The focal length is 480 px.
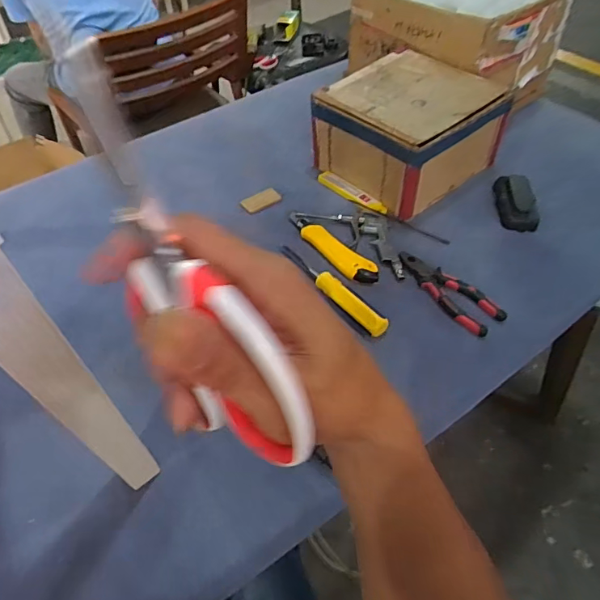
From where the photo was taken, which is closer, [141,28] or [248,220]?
[248,220]

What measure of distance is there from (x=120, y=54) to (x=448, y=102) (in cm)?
94.4

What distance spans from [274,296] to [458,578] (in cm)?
21.2

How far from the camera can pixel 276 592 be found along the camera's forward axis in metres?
0.629

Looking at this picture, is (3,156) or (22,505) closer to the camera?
(22,505)

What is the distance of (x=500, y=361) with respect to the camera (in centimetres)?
56.1

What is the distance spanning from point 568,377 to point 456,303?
723 millimetres

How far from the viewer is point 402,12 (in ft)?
2.679

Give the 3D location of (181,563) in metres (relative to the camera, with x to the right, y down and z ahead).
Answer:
(-0.110, 0.244, 0.440)

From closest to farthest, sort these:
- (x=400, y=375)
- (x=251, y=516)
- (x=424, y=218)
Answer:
(x=251, y=516) → (x=400, y=375) → (x=424, y=218)

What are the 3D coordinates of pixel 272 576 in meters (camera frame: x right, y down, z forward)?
(-0.037, 0.371, 0.640)

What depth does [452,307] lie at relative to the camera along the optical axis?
62.1 centimetres

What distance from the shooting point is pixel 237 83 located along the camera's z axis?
1628 mm

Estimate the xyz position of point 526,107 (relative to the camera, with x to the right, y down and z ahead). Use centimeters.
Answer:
(46.0, -39.1, 99.3)

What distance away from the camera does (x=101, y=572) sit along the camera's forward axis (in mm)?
437

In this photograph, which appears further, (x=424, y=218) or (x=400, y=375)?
(x=424, y=218)

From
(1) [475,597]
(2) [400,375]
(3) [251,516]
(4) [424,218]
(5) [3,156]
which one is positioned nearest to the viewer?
(1) [475,597]

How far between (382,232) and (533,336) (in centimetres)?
24.4

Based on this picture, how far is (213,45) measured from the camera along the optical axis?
1.389 meters

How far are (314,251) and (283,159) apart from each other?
9.11 inches

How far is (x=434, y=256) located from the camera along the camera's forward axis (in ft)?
2.199

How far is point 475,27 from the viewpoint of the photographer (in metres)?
0.741

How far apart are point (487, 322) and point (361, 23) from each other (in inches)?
24.53
